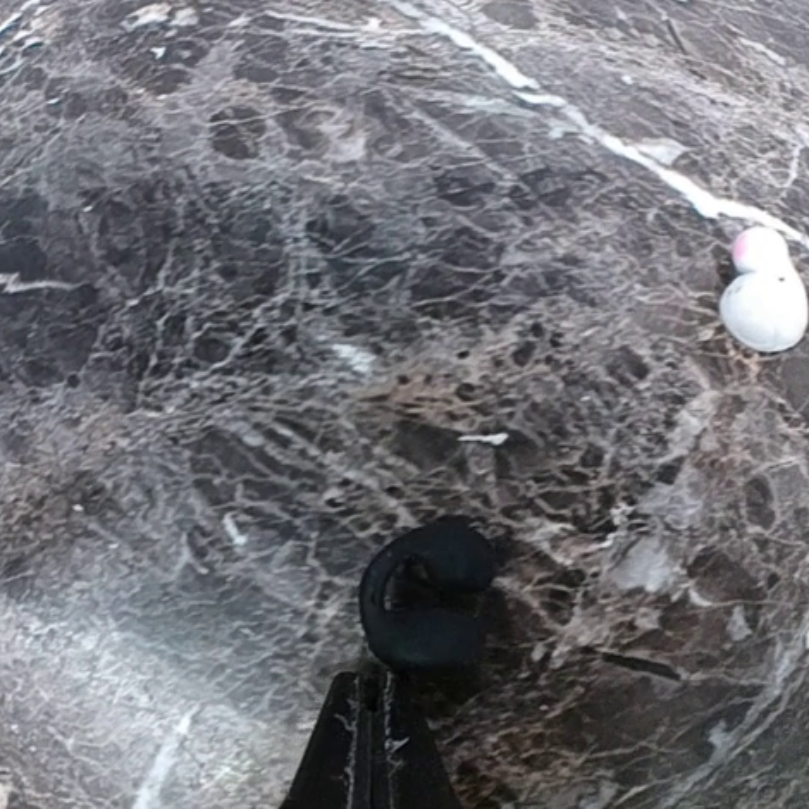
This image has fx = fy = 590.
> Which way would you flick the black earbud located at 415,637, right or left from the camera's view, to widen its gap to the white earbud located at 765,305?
Left.
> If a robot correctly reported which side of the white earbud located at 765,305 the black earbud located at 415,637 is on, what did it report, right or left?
Left.
